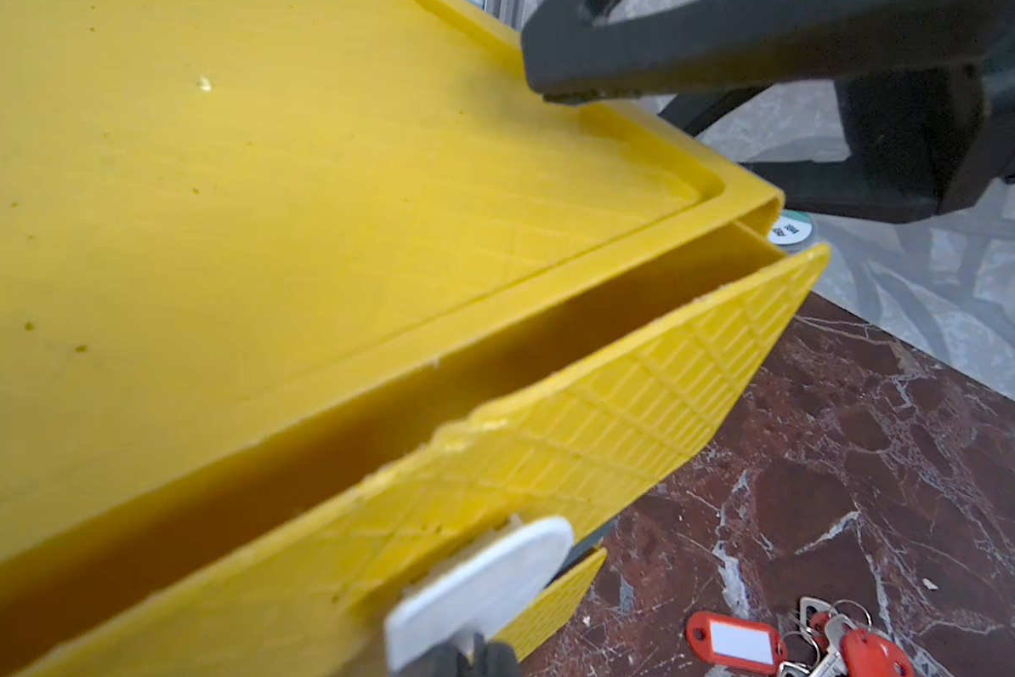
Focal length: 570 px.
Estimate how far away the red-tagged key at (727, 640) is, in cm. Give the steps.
True size ≈ 4.9 cm
Edge pixels: (686, 632), (785, 653)
Apparent size = √((785 - 686)² + (653 - 632)²) = 101 px
Depth = focal length × true size / apparent size = 570 × 4.9 / 101 = 27.7 cm
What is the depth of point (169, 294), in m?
0.091
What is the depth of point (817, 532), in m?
0.334
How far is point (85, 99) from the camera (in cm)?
12.7
